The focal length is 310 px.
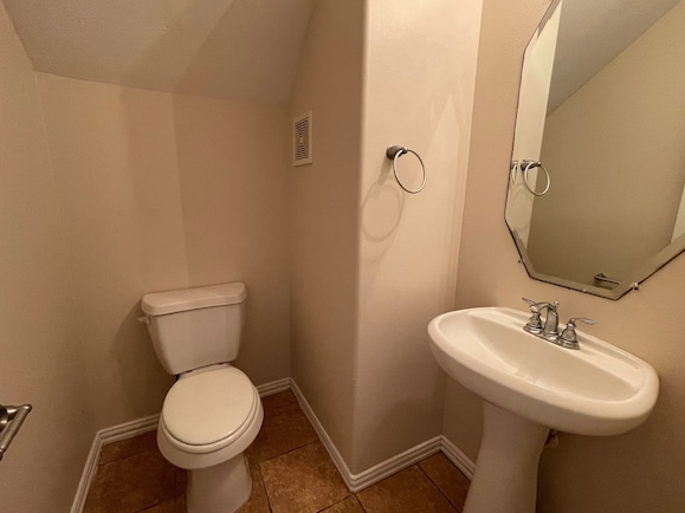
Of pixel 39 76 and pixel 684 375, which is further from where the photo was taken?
pixel 39 76

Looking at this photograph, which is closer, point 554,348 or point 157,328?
point 554,348

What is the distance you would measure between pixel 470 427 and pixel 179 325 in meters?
1.36

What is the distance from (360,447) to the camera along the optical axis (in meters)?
1.30

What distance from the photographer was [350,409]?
1.27 meters

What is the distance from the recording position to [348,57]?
3.42ft

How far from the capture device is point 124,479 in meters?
1.41

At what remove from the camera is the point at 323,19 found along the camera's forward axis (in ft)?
3.83

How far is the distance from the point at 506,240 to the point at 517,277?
138 mm

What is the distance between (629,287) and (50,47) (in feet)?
6.70

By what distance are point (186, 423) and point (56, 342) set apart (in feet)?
1.88

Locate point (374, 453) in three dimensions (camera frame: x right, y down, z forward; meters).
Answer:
(0.14, 0.84, 1.35)

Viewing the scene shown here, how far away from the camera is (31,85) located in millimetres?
1165

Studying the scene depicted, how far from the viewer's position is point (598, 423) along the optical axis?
0.63 meters

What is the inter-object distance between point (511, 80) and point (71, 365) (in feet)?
6.62

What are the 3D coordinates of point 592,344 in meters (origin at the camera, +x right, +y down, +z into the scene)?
(0.74, 0.26, 0.91)

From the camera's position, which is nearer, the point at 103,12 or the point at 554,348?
the point at 554,348

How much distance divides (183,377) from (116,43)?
1358 mm

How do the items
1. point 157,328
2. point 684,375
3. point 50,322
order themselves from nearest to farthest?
1. point 684,375
2. point 50,322
3. point 157,328

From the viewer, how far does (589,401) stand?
650mm

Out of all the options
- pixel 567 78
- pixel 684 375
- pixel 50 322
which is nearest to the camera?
pixel 684 375

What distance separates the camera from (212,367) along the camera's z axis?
1.53m

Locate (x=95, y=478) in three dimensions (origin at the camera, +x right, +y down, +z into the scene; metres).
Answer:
(-1.07, 0.97, 1.42)
